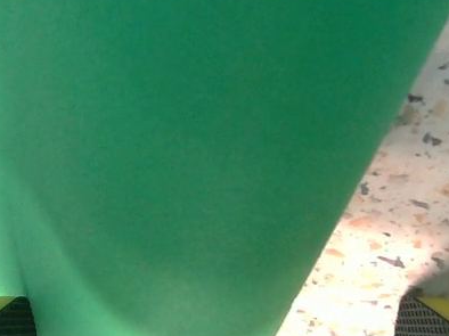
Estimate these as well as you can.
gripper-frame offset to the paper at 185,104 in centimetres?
Left by 0.5 centimetres, up by 4.8 centimetres and back by 0.1 centimetres

